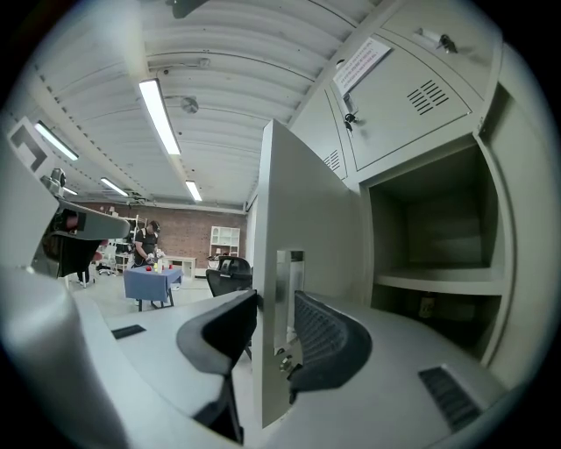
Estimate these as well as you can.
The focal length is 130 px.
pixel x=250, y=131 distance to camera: 1.70 meters.
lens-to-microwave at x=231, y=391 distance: Not found.
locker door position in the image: x=308, y=218
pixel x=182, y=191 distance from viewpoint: 3.55 meters.
